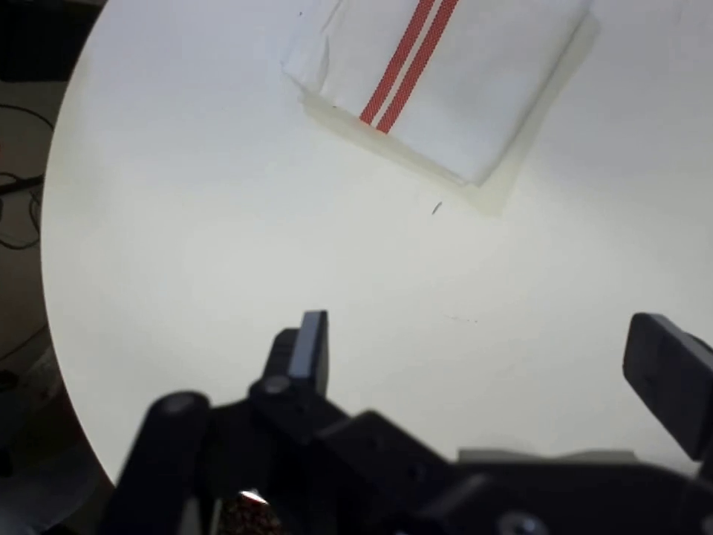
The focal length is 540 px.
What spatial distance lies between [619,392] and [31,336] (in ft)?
5.28

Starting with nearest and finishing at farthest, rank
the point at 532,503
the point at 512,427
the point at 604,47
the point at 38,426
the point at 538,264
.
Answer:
the point at 532,503
the point at 604,47
the point at 538,264
the point at 512,427
the point at 38,426

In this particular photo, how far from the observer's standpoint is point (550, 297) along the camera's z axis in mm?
450

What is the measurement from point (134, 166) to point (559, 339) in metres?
0.40

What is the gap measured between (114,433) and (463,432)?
1.238 feet

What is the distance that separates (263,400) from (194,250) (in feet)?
1.37

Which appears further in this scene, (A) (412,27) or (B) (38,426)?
(B) (38,426)

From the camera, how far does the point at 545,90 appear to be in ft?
1.30

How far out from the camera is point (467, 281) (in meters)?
0.46

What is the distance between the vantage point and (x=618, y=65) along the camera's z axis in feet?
1.25

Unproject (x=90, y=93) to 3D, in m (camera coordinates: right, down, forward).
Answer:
(-0.226, -0.149, 0.472)

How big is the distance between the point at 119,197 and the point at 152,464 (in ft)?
1.51

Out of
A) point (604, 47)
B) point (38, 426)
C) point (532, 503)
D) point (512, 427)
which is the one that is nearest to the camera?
point (532, 503)

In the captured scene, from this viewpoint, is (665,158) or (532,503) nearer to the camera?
(532,503)

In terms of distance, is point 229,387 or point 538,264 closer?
point 538,264

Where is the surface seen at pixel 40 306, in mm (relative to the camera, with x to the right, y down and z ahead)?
(-883, 109, 1552)

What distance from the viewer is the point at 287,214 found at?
1.552ft

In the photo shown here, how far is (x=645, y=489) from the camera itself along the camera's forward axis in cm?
8.9

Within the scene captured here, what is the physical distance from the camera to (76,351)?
57.6cm

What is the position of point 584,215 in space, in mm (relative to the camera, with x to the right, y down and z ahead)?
(178, -40, 422)

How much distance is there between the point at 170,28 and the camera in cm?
43.8

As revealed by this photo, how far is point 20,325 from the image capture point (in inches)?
62.21
